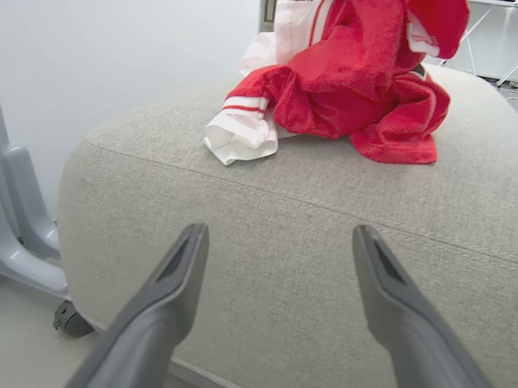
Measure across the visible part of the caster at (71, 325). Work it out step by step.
Physical size ≈ 5.4 cm
Edge pixels: (57, 308), (80, 336)
Apparent size = sqrt((80 - 57)^2 + (336 - 308)^2) = 36 px
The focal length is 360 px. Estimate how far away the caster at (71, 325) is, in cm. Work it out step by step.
Distance = focal length * physical size / apparent size = 360 * 5.4 / 36 = 54.0 cm
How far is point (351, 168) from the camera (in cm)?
30.7
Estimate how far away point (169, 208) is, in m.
0.319
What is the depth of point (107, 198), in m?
0.344
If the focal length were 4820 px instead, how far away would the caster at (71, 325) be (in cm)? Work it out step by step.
Distance = focal length * physical size / apparent size = 4820 * 5.4 / 36 = 723.0 cm
